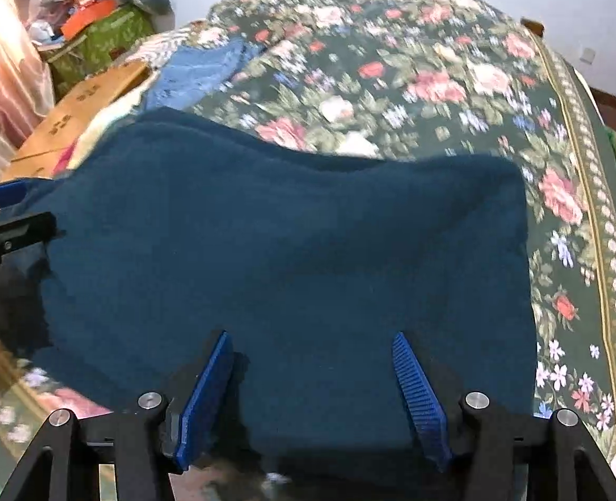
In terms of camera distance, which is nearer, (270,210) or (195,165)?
(270,210)

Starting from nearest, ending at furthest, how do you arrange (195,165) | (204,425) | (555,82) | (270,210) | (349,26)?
1. (204,425)
2. (270,210)
3. (195,165)
4. (555,82)
5. (349,26)

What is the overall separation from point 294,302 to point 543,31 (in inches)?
39.04

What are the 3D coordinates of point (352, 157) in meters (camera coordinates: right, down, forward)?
(0.031, -0.064, 0.218)

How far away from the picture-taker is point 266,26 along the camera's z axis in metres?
0.528

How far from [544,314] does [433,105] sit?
8.25 inches

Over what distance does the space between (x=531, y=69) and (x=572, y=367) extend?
0.370m

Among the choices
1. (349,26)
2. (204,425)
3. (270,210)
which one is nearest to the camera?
(204,425)

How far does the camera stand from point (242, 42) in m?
0.499

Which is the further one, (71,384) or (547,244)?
(547,244)

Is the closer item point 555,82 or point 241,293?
point 241,293

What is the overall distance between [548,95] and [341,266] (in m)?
0.343

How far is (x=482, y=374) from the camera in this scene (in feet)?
0.380

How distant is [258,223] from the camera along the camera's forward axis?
173mm

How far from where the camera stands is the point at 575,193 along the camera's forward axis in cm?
21.7

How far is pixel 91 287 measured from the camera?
0.500 ft

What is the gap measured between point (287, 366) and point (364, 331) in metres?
0.036

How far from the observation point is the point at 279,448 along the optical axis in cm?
11.0

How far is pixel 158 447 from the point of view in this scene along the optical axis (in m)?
0.059

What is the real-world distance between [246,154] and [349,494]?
208mm

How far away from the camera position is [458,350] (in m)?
0.125

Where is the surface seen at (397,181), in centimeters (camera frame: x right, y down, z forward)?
(4.9, -3.8, 17.2)

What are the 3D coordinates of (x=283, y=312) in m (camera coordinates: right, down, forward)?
(-0.011, 0.028, 0.144)
